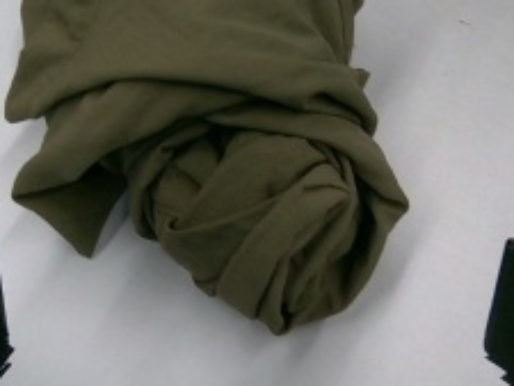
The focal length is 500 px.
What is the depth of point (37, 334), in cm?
19.9
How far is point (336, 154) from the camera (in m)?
0.153
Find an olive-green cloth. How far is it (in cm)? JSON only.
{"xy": [188, 81], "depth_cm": 13.9}
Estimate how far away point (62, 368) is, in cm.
19.3
